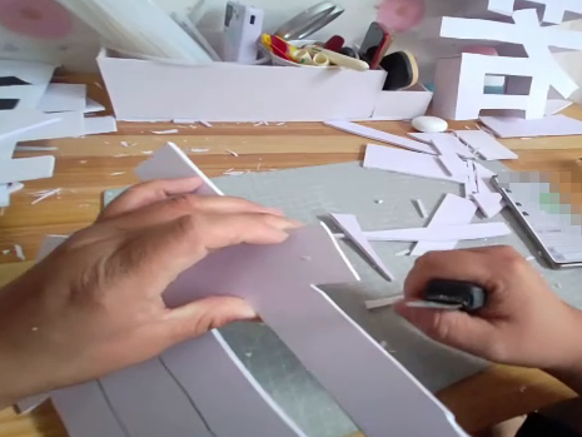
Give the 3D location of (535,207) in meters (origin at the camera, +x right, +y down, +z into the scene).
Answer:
(0.264, -0.012, 0.383)

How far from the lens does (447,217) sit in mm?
383

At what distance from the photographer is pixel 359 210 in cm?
39.1

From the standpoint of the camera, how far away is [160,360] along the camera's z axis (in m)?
0.229

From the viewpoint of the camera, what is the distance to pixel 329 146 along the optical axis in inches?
18.58

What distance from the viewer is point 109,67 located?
1.379 ft

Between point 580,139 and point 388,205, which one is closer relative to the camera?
point 388,205

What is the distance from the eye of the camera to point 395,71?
45.4 centimetres

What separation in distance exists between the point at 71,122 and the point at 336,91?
284 mm

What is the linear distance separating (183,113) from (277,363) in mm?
407

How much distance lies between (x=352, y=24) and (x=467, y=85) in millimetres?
207

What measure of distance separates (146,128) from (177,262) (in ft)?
1.244

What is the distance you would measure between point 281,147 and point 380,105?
17.4cm

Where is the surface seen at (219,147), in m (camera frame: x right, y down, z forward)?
(-0.078, -0.108, 0.460)

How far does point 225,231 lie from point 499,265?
128 millimetres

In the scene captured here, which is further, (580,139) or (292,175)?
(580,139)

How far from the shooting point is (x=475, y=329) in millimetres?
177

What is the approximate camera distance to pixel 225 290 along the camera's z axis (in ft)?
0.699

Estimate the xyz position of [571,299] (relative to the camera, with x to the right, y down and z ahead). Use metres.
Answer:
(0.244, 0.098, 0.315)

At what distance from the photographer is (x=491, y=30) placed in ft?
1.459
